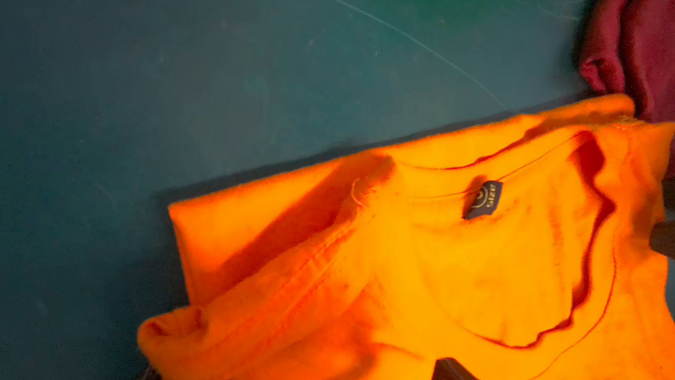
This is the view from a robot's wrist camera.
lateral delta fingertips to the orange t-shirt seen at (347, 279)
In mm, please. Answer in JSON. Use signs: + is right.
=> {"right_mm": 15}
